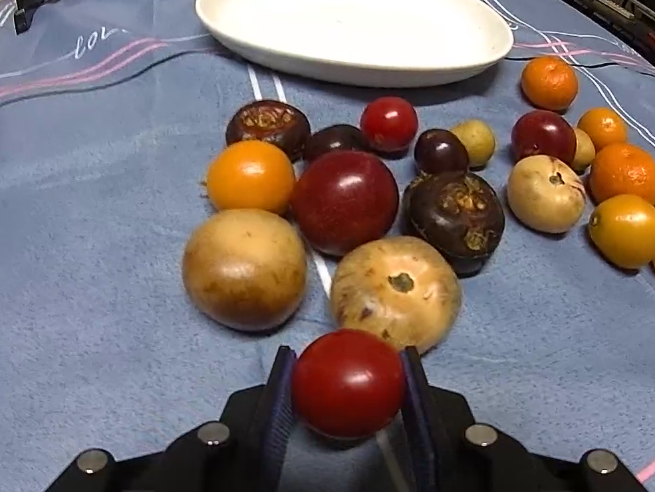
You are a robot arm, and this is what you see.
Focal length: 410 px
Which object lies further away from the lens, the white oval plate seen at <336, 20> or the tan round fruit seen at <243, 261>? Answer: The white oval plate.
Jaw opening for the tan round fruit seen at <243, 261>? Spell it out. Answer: Four centimetres.
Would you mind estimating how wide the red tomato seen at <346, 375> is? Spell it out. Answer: Three centimetres.
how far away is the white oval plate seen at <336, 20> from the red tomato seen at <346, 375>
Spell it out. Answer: Thirty-one centimetres.
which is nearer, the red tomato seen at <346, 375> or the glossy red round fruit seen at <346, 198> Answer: The red tomato.
